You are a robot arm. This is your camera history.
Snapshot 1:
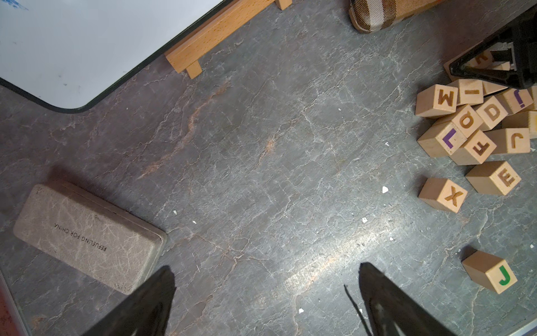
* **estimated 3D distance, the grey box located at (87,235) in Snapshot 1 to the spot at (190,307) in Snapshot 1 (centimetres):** 15
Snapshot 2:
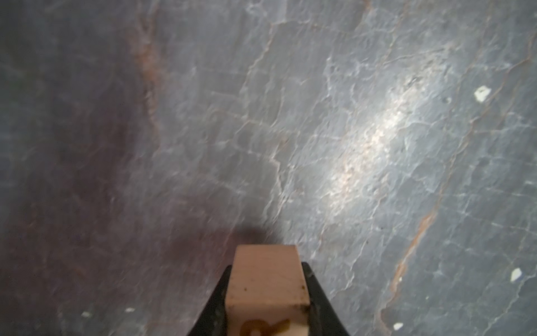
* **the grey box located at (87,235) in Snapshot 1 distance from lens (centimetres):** 22
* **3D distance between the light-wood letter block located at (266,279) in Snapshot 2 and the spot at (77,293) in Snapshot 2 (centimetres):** 13
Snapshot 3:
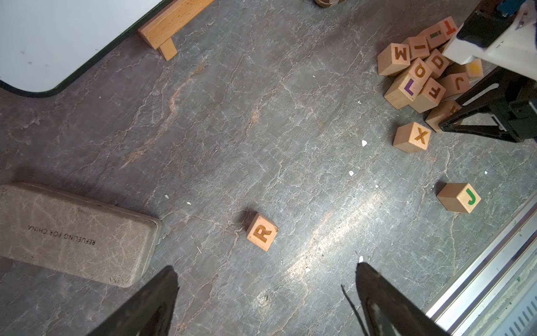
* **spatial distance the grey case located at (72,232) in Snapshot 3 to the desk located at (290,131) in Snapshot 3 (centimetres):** 28
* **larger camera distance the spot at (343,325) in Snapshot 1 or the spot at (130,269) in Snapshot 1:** spot at (343,325) in Snapshot 1
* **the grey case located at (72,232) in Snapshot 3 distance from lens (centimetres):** 20
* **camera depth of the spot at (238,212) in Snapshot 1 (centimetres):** 26
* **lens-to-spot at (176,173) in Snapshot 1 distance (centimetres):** 26
